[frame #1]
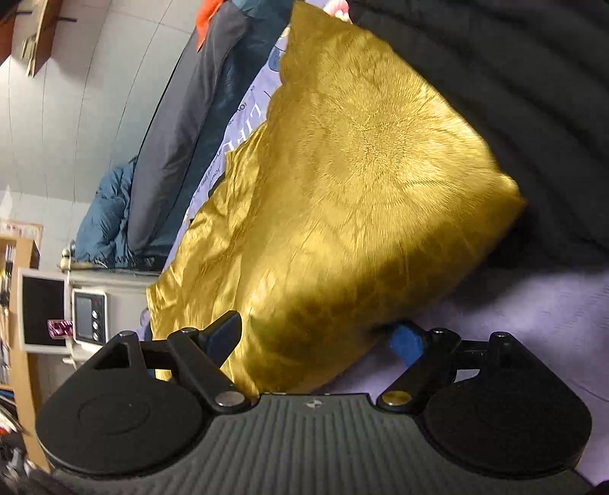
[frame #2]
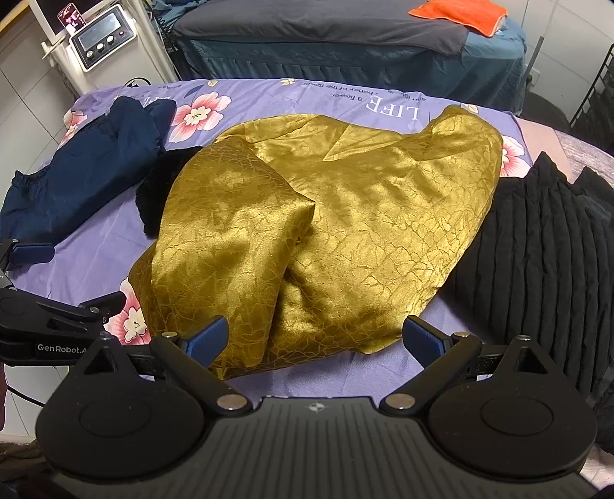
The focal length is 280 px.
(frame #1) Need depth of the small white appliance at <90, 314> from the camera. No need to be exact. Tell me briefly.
It's roughly 87 centimeters from the lens.

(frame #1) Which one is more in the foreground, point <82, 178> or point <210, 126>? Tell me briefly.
Point <210, 126>.

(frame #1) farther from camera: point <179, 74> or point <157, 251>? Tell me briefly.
Point <157, 251> is the farther one.

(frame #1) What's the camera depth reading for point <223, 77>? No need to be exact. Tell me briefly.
Estimated at 65 centimeters.

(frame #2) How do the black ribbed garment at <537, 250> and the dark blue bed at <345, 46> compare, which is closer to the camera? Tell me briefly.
The black ribbed garment is nearer the lens.

